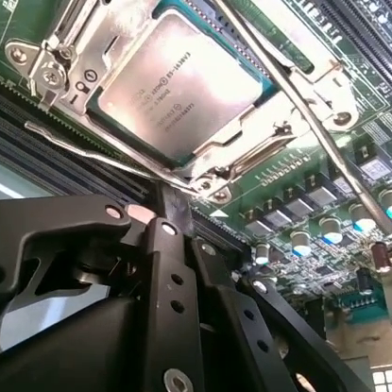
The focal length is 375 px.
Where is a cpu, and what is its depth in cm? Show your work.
Location: (174, 84)
Endpoints: (133, 55), (222, 127)
Size in the image = sqrt((222 - 133)^2 + (127 - 55)^2) = 114 px
Real size: about 3.7 cm
Distance from the camera = focal length * real size / size in the image = 375 * 3.7 / 114 = 12.2 cm
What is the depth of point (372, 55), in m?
0.103
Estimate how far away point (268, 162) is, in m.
0.140
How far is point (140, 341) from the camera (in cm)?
7.1
